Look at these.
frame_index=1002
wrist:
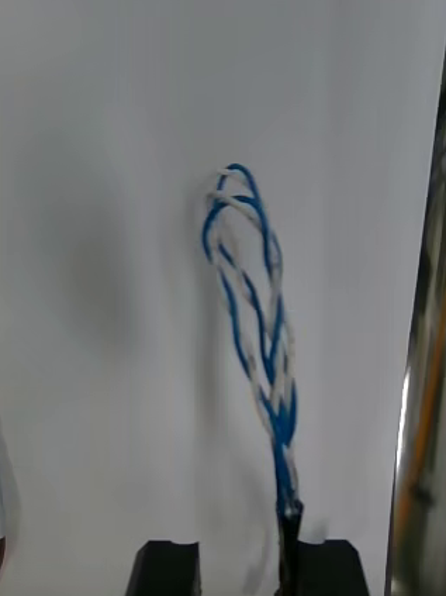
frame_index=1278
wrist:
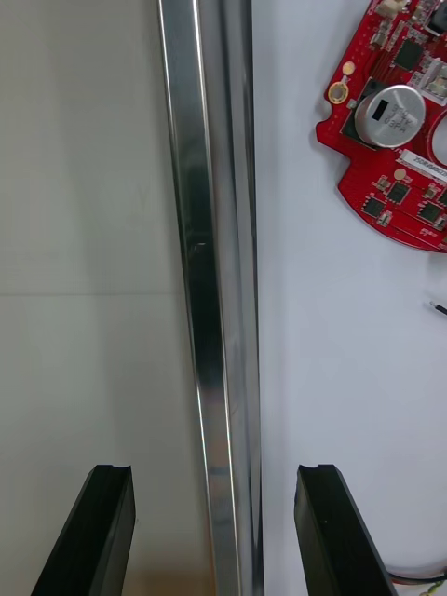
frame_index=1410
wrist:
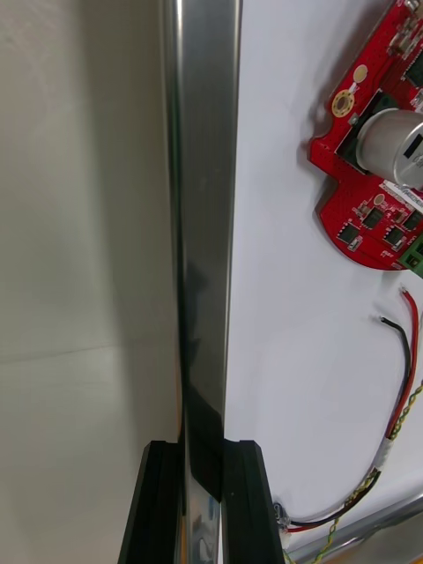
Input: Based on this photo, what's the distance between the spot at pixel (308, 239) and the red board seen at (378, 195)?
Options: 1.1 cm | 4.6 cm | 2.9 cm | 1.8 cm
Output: 2.9 cm
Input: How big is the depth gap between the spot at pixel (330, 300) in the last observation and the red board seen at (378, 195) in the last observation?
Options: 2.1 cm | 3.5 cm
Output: 2.1 cm
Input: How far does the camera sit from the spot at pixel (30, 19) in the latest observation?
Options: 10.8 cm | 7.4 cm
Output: 7.4 cm
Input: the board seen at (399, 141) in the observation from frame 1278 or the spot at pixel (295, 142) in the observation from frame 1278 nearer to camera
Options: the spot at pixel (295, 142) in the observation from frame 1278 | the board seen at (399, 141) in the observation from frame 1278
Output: the board seen at (399, 141) in the observation from frame 1278
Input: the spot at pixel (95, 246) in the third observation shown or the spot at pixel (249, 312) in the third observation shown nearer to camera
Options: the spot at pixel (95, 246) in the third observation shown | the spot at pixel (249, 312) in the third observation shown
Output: the spot at pixel (95, 246) in the third observation shown
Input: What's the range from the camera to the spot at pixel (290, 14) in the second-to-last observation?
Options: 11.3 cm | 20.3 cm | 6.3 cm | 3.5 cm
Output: 11.3 cm
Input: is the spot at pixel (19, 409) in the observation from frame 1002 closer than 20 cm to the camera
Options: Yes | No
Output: Yes
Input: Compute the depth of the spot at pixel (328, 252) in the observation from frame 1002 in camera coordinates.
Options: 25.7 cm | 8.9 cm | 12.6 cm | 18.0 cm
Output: 12.6 cm
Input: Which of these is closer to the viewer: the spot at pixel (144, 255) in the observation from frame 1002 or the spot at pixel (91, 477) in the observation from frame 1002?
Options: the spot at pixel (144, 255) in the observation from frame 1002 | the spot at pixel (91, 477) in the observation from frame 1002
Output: the spot at pixel (144, 255) in the observation from frame 1002
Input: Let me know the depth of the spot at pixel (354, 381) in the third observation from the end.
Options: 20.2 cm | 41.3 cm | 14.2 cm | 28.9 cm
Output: 14.2 cm
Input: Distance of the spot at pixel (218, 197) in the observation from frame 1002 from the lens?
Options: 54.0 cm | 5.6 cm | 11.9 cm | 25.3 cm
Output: 11.9 cm
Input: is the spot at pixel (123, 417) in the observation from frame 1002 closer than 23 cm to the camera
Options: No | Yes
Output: Yes
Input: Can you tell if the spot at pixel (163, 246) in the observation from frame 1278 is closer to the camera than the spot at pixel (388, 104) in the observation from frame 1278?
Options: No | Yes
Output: No
